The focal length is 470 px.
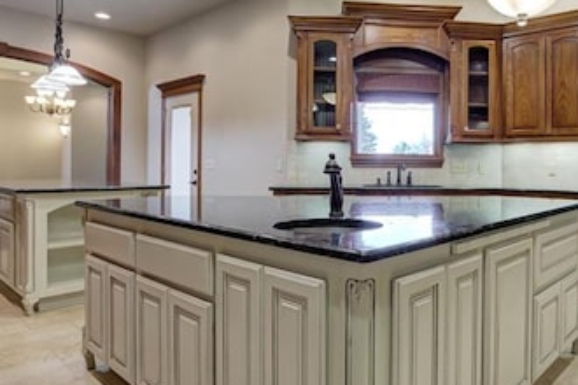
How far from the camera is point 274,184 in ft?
17.0

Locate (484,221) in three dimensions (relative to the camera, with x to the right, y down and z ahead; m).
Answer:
(0.73, 0.11, 1.67)

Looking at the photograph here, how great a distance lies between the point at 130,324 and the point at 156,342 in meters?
0.25

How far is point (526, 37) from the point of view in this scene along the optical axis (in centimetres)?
420

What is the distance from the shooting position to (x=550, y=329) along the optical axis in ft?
7.25

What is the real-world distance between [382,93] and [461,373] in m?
3.71

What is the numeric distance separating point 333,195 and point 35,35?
19.6 feet

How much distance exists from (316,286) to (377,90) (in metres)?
3.87

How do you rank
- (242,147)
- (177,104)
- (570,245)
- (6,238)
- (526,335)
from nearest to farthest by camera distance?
(526,335) < (570,245) < (6,238) < (242,147) < (177,104)

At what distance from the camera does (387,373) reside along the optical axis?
131 cm

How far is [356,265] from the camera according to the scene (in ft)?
4.06

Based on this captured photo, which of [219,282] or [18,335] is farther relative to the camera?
[18,335]

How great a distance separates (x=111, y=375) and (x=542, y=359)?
2.19 meters

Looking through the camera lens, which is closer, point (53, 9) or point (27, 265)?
point (27, 265)

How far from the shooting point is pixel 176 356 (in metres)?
1.95

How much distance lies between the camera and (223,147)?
5.85 metres

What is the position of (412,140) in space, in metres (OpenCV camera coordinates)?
(1.34, -0.56, 4.88)

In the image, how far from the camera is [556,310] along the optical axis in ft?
7.42

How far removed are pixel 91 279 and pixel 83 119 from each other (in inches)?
356

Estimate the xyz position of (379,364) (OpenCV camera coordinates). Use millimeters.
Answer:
(253, 462, 1286)

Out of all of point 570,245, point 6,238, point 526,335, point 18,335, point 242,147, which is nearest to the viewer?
point 526,335

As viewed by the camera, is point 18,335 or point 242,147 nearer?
point 18,335

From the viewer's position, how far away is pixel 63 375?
2779mm
